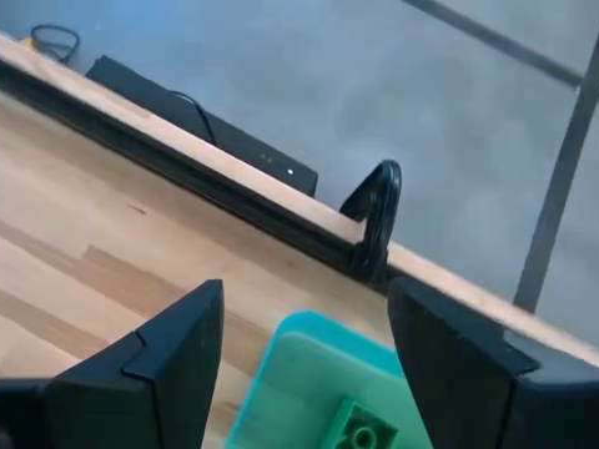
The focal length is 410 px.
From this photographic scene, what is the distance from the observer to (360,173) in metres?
1.329

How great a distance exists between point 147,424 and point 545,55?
1.989 m

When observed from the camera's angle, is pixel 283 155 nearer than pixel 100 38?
Yes

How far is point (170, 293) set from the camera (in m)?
0.292

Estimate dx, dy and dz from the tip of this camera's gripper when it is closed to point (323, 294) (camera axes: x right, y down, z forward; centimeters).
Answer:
(1.5, 3.5, 20.3)

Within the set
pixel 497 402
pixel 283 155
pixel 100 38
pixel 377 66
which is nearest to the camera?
pixel 497 402

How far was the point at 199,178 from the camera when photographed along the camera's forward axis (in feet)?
1.034

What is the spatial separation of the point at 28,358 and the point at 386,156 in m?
1.245

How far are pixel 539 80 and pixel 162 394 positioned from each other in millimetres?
1885

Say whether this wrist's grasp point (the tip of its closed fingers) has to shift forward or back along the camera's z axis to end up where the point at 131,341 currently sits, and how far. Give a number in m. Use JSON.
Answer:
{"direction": "back", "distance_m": 0.041}

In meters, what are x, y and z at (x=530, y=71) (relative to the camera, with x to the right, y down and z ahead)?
(0.882, -0.585, 1.599)

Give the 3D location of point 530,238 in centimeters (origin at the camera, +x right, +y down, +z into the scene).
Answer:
(76.0, 4.8, 137.9)

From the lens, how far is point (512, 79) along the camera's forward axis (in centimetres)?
157.2

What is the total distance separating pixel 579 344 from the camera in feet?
1.081

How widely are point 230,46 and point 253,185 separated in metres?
1.227

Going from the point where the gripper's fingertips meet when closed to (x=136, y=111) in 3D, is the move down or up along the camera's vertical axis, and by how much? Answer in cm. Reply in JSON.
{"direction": "up", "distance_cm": 11.1}

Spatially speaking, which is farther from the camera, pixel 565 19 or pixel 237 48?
pixel 565 19

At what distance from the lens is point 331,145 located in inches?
52.82

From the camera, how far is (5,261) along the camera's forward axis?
0.907ft

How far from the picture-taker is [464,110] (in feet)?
4.884

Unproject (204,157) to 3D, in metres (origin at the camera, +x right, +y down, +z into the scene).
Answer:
(-0.078, -0.054, 0.325)

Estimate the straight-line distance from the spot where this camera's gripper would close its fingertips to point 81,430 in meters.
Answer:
0.074

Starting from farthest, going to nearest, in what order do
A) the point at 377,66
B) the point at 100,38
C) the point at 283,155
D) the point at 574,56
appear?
the point at 574,56
the point at 377,66
the point at 100,38
the point at 283,155

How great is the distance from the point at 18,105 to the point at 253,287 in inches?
9.50

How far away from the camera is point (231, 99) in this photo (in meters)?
1.327

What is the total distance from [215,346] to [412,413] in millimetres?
255

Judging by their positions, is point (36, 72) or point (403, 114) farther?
point (403, 114)
